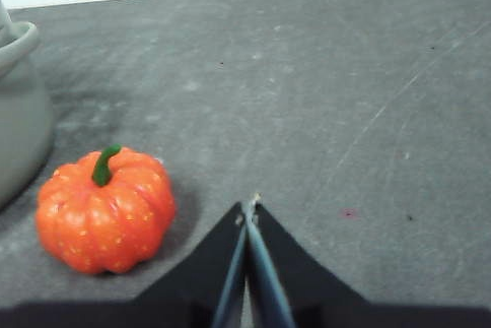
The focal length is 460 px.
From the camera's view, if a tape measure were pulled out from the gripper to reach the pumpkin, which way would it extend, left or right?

Left

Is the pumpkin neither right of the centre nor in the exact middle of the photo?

Yes

